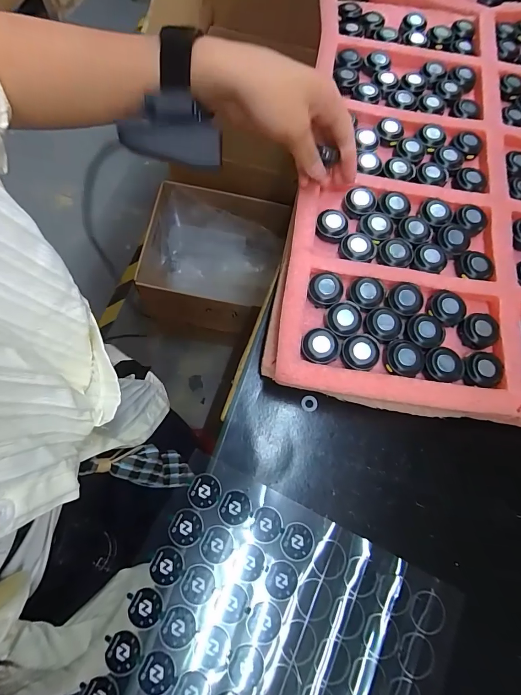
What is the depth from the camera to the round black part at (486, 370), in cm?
27.5
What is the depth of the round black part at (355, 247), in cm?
30.8
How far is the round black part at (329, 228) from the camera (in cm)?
31.5
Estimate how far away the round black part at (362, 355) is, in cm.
27.8
